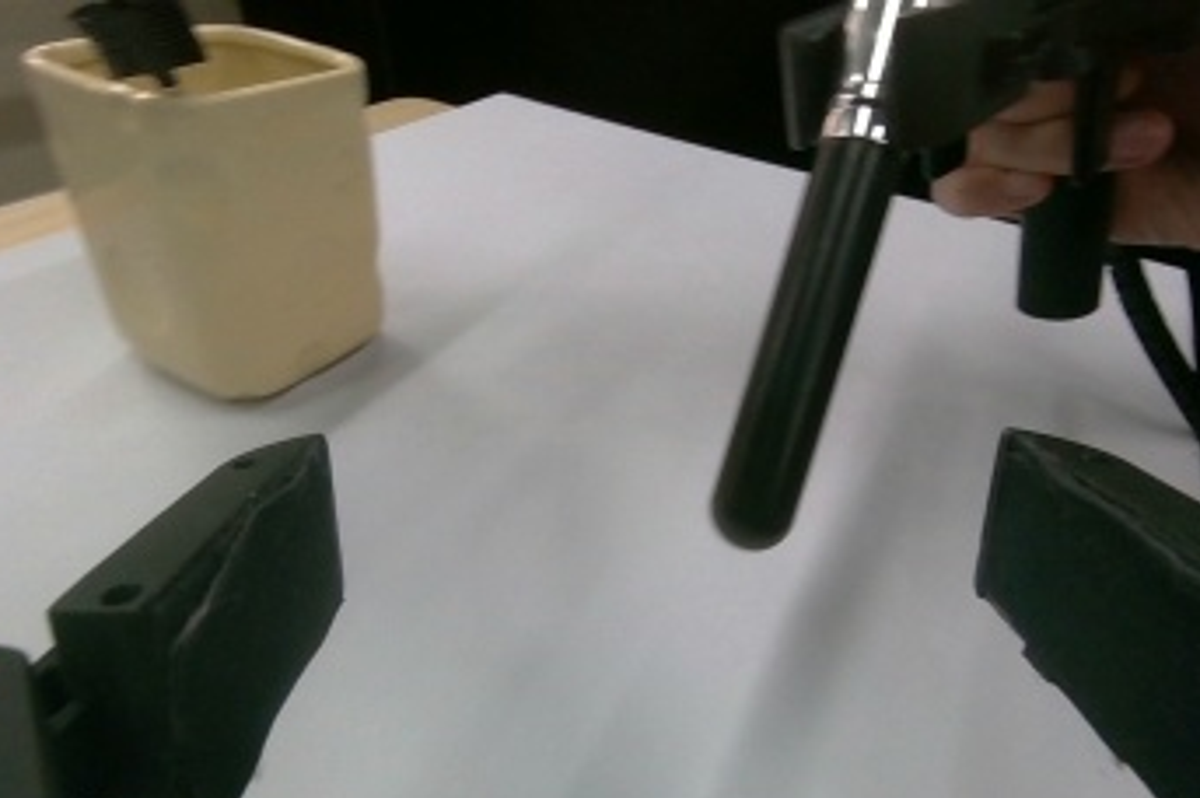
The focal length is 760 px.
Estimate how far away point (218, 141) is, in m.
0.216
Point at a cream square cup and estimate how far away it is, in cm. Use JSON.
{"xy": [215, 169], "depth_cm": 21.9}
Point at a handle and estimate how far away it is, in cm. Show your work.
Location: (855, 173)
Edge pixels: (742, 542), (865, 141)
Apparent span = √((865 - 742)² + (542 - 141)²) = 419 px
Physical span ≈ 7.6 cm
Distance = focal length · physical span / apparent span = 760 · 7.6 / 419 = 13.8 cm
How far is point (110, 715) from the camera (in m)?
0.061
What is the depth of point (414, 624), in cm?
21.0
